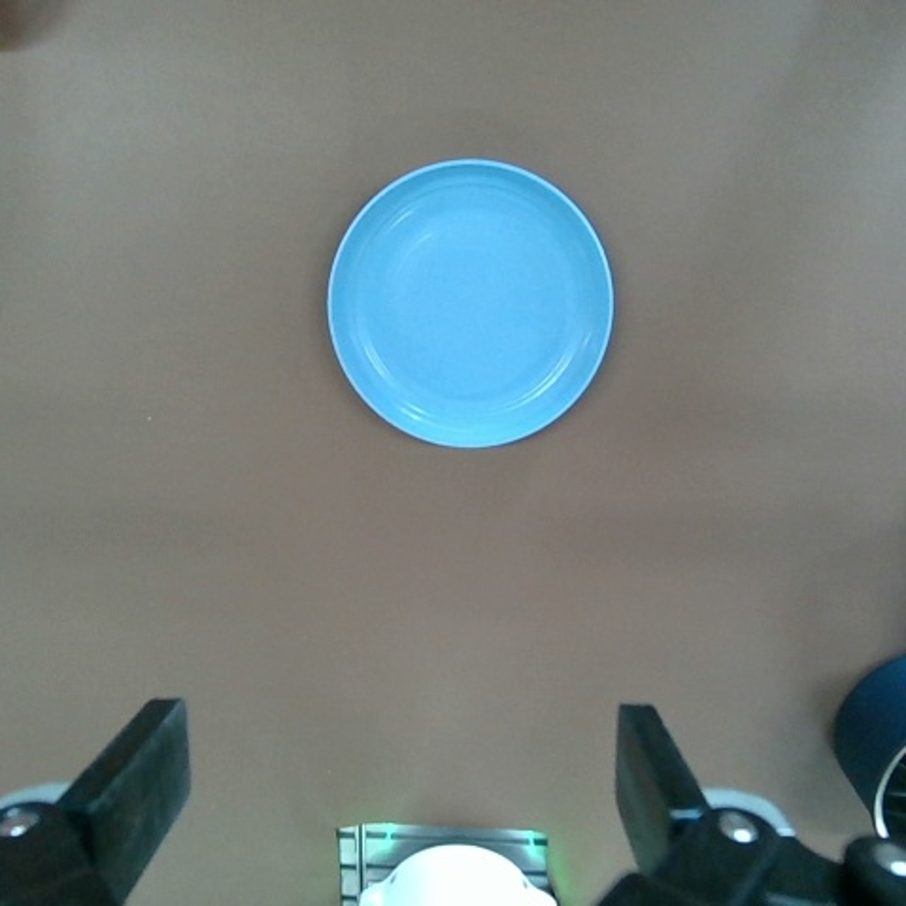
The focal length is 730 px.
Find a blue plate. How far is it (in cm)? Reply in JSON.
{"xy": [472, 282], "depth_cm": 52.3}
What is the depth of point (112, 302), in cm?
53.8
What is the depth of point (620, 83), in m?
0.486
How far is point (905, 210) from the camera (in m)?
0.503
